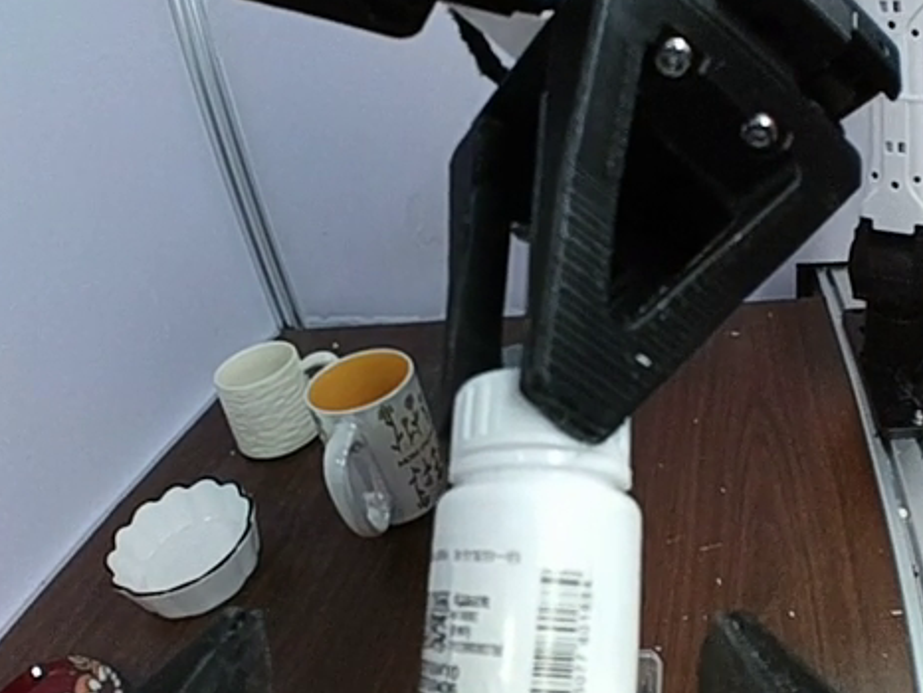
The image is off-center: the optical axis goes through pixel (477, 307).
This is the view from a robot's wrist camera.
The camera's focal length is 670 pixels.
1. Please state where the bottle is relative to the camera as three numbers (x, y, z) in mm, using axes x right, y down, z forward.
(7, 38, 84)
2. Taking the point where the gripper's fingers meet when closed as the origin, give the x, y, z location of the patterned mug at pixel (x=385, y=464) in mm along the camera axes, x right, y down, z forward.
(-71, 63, 389)
